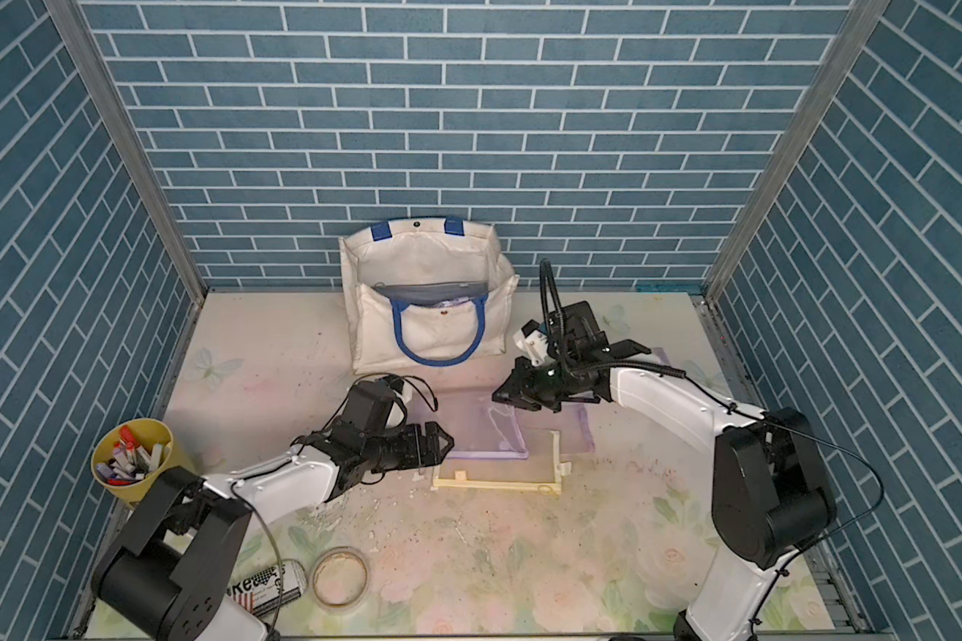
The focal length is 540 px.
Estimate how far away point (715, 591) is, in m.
0.609
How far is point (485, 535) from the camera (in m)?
0.882
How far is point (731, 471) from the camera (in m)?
0.496
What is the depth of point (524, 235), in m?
1.153
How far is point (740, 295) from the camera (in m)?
1.178
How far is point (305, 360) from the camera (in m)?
1.114
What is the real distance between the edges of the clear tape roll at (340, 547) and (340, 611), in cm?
9.0
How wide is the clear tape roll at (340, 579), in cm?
9.1
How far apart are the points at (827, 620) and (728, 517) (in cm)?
48.6
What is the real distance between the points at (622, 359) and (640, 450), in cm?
37.1
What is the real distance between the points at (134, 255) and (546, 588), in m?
0.935
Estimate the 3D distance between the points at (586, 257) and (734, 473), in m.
0.779
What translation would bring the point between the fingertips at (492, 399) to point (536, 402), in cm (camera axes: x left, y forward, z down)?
-5.9, -8.1, -0.3
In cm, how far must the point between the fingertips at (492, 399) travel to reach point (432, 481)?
17.9
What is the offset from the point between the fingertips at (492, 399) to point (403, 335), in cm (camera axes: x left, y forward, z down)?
15.4, 5.1, -10.8
